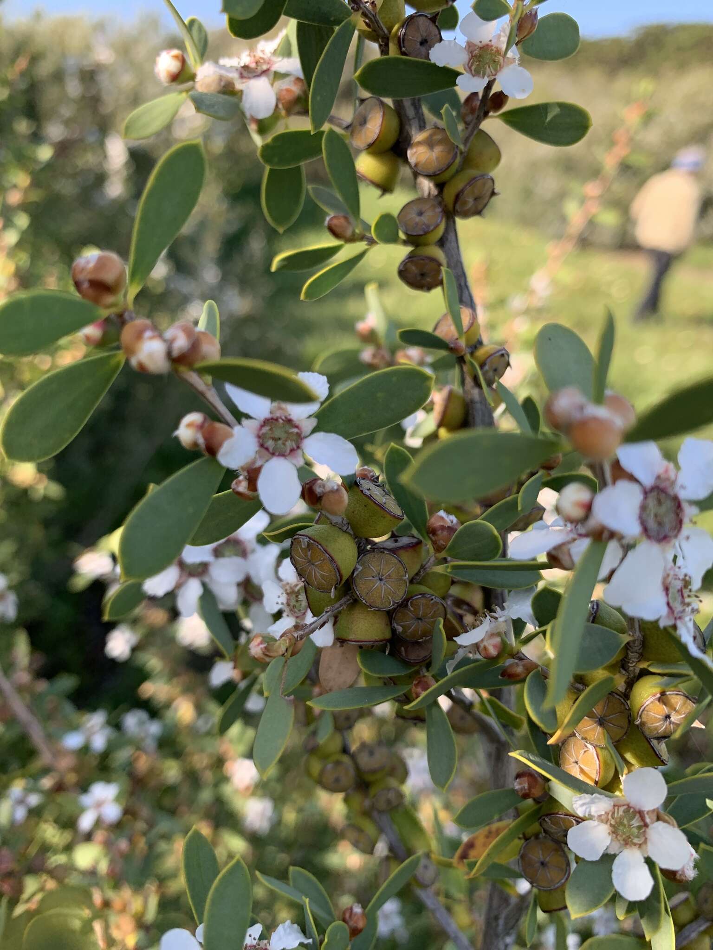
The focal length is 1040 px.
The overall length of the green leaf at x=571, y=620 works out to 0.8 inches.
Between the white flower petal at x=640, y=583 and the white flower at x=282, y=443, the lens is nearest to the white flower petal.
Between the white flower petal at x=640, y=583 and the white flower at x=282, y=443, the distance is 2.1 inches.
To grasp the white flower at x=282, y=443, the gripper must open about 0.7 inches.
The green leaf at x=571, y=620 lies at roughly 4.8 inches from the camera.
